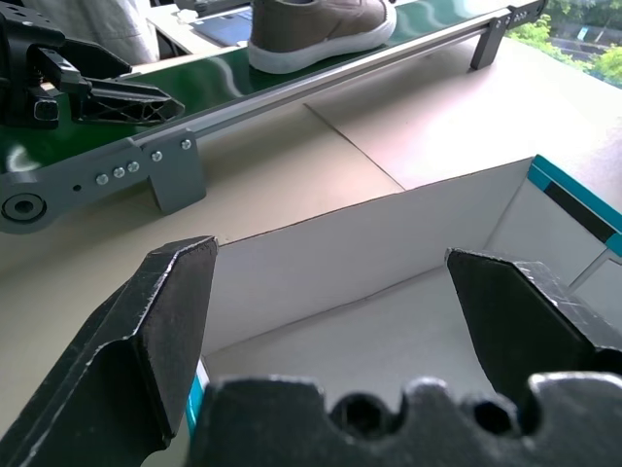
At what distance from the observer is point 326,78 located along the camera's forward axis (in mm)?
357

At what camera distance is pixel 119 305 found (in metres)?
0.063

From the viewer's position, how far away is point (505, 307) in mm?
76

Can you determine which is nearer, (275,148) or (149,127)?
(149,127)

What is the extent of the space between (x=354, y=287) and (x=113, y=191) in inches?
6.90

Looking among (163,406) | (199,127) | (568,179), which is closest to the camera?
(163,406)

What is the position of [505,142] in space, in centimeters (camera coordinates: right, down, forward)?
(21.7, -9.9, 41.4)

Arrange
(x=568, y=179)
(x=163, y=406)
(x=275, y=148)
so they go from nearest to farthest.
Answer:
1. (x=163, y=406)
2. (x=568, y=179)
3. (x=275, y=148)

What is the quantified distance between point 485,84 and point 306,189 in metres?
0.326

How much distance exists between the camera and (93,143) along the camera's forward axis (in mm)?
251

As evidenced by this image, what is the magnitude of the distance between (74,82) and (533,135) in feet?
1.443

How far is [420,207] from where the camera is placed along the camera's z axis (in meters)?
0.223

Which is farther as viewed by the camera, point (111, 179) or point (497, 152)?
point (497, 152)

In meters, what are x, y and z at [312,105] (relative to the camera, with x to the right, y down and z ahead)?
(0.007, -0.149, 0.447)

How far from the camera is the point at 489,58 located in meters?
0.530

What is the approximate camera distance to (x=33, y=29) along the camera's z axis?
0.701 feet

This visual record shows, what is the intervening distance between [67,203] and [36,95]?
2.60 inches

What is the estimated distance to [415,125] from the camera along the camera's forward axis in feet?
1.420

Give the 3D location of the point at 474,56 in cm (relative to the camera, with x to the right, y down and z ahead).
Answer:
(23.3, -24.4, 52.6)

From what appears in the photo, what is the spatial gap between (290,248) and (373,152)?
0.231m

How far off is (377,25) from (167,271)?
1.270ft

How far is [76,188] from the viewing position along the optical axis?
24.5 cm

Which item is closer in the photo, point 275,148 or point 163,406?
point 163,406
